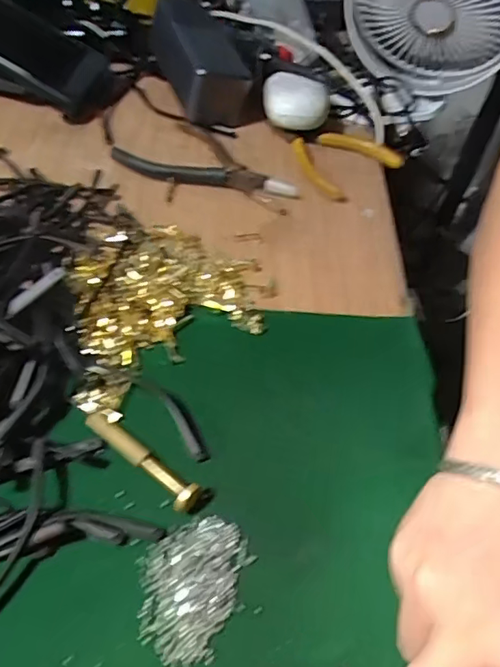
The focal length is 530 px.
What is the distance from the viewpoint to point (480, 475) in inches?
8.26

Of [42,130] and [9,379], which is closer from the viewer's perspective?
[9,379]

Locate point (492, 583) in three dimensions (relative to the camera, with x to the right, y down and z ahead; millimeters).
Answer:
(84, 86, 184)

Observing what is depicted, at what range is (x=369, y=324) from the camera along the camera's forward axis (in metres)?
0.352

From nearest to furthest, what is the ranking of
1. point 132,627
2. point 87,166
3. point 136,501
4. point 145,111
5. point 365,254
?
point 132,627 → point 136,501 → point 365,254 → point 87,166 → point 145,111

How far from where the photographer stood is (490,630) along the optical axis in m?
0.178

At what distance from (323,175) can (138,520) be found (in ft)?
1.020

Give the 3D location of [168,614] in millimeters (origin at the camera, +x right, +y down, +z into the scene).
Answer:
(-36, 125, 237)

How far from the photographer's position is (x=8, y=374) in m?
0.289

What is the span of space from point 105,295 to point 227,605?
19.9 centimetres

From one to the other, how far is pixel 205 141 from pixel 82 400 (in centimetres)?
27.8

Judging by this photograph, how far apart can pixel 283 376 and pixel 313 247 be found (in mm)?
123

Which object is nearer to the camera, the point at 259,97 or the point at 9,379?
the point at 9,379

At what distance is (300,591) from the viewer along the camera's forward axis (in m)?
0.247

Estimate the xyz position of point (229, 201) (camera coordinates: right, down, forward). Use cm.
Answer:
(-1.6, -10.4, 42.2)

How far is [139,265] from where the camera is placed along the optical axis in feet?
1.198

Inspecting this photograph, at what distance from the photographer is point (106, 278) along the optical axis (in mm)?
357

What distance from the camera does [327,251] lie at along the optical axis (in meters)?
0.397

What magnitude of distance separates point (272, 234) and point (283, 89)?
0.507 feet

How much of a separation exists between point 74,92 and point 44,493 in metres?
0.365

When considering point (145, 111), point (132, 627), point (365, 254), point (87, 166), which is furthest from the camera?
point (145, 111)

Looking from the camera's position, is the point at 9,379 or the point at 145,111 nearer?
the point at 9,379

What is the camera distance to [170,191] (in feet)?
1.393
